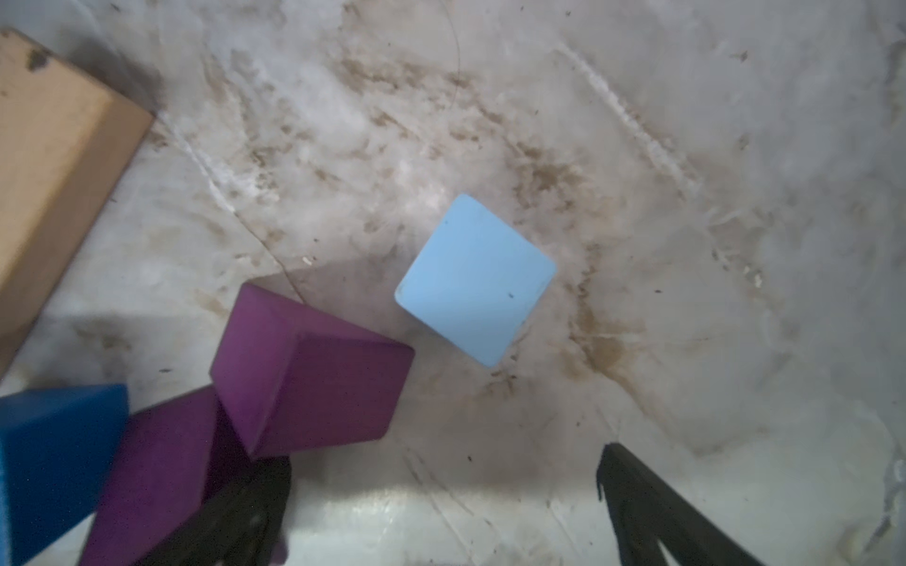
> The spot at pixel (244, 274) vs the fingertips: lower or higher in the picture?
Higher.
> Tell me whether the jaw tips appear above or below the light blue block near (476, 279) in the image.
Below.
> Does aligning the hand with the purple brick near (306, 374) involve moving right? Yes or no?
No.
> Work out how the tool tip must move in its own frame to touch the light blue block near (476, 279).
0.7 cm to the right, then 5.4 cm up, then 0.7 cm forward.
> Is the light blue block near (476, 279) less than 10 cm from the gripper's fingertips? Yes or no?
Yes.
